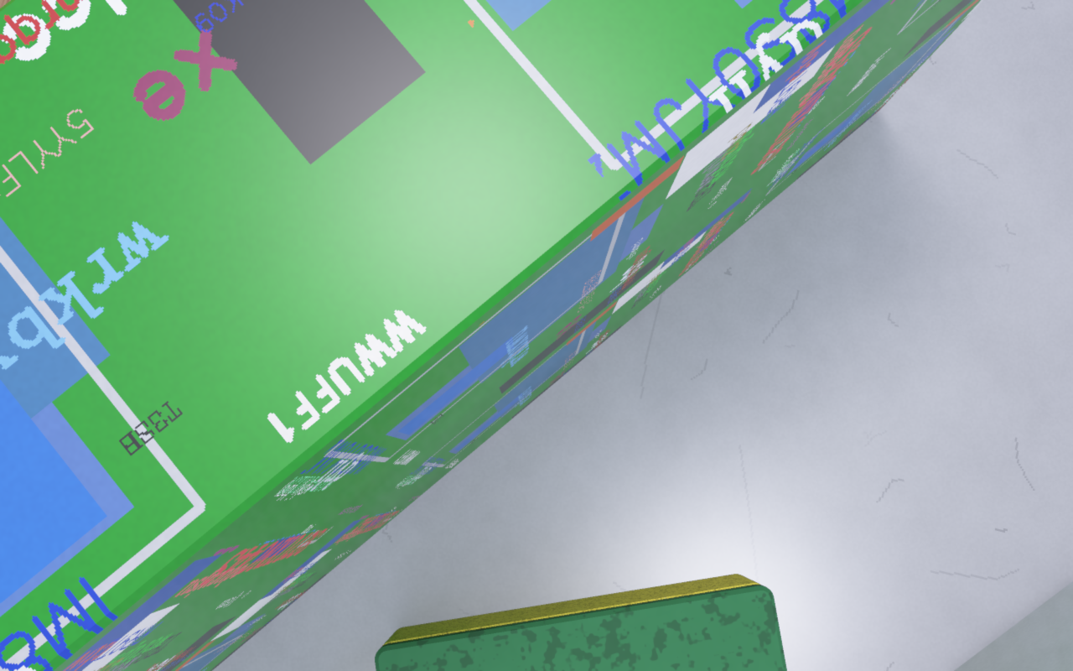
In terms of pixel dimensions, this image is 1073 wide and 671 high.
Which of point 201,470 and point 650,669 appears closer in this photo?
point 201,470

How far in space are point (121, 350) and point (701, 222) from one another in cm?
12.1

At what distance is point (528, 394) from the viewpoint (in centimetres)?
27.0

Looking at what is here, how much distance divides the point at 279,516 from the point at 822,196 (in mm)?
220

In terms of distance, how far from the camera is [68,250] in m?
0.12

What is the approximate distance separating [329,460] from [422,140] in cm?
3.7

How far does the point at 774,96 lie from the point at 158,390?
3.01 inches

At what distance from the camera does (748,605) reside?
0.27 meters

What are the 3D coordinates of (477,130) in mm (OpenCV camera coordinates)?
(-6, -21, 117)

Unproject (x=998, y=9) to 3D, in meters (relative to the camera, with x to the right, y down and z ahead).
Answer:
(0.131, -0.092, 0.321)

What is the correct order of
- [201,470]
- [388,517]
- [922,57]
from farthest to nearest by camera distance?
[388,517]
[922,57]
[201,470]

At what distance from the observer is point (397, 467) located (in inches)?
7.43

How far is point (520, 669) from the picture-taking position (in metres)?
0.26

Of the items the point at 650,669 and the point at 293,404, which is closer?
the point at 293,404

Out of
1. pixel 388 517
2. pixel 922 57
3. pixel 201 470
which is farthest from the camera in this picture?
pixel 388 517

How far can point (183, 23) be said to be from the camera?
118mm

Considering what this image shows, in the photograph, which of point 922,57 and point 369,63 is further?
point 922,57

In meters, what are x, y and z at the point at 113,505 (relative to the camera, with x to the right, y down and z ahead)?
(-0.042, 0.017, 0.112)

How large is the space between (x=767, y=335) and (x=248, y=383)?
21.7 cm

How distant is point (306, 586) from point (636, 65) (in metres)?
0.20

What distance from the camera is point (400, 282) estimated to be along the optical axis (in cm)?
11.5

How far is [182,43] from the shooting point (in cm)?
11.8

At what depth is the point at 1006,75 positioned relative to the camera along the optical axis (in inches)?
12.55
